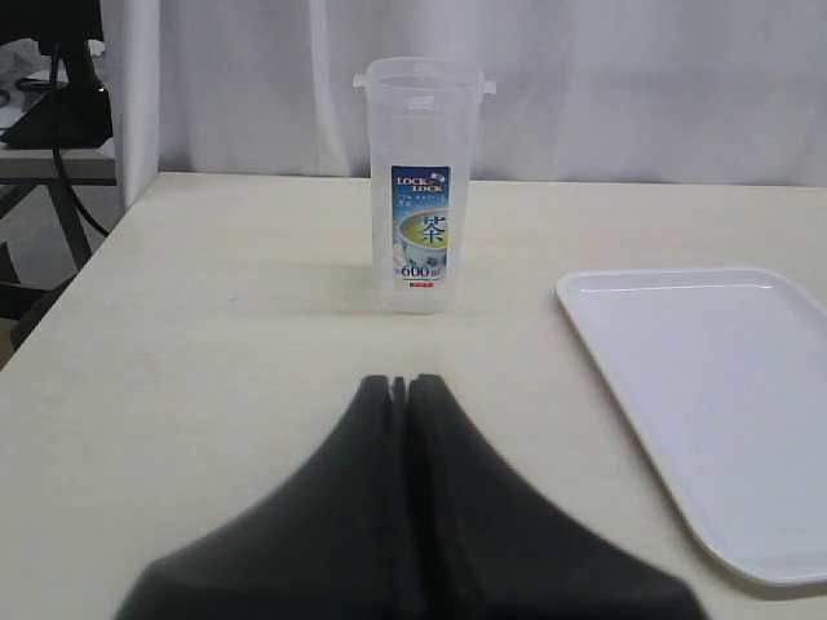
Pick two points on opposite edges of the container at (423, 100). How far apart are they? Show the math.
Real size ≈ 18.0 cm
Edge pixels: (424, 58), (424, 313)
Size in the image = 313 - 58 = 255 px
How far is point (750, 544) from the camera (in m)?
0.314
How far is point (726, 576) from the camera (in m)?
0.299
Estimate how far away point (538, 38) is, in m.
0.612
